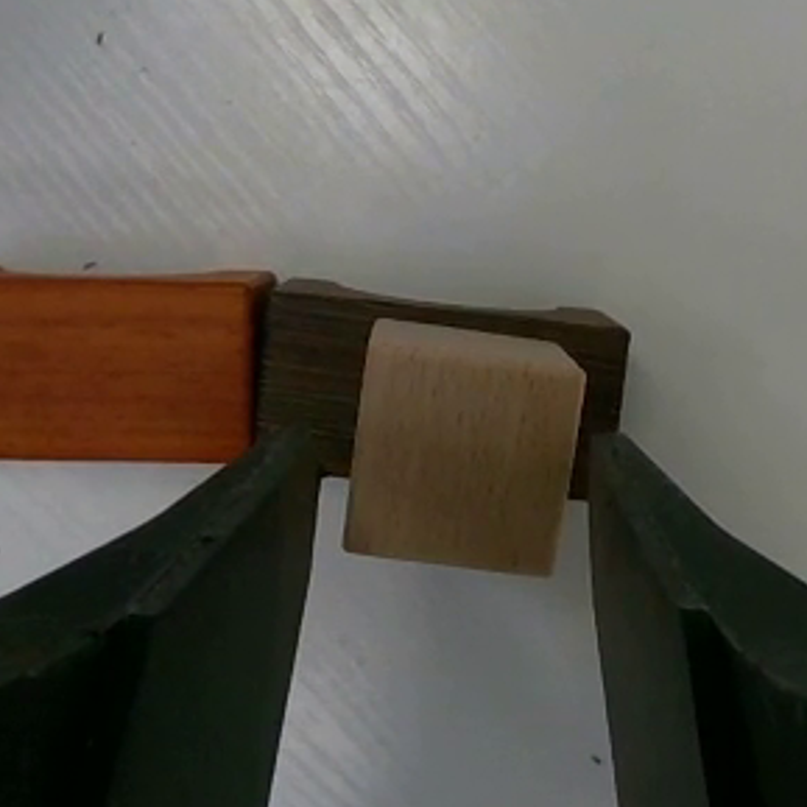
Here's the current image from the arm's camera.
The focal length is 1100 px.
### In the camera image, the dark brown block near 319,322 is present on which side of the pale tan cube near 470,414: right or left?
Left

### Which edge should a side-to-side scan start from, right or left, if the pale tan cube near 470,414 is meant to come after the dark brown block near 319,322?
Left

